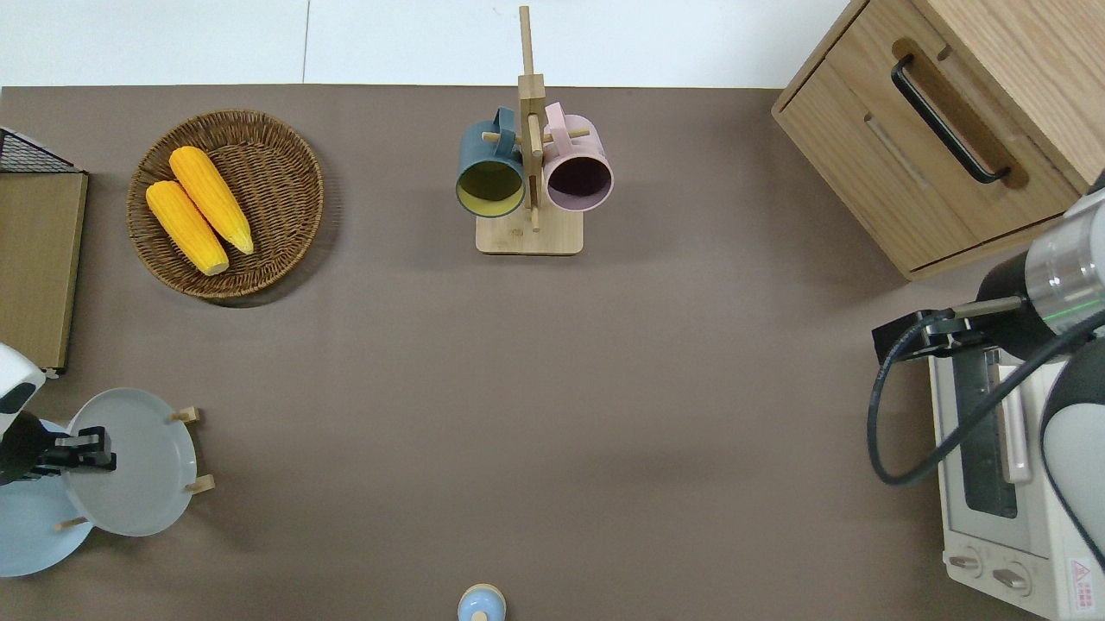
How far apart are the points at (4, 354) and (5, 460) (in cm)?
9.9
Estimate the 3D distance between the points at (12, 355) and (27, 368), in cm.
2.1
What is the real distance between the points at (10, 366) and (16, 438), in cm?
7.5
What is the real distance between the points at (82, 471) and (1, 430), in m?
0.197
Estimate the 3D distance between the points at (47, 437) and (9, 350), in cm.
10.1
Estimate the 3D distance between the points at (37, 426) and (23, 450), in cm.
2.7
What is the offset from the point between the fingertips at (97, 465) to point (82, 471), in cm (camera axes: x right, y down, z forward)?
-1.3, 0.5, -0.7
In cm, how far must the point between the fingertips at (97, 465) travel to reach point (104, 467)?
2.9
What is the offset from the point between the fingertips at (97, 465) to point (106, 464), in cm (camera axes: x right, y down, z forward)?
2.3, -0.6, -1.8
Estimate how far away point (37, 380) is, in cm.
54.9
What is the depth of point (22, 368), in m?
0.542
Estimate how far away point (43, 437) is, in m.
0.592
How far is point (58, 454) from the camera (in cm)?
60.9
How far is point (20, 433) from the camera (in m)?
0.566
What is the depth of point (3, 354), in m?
0.546
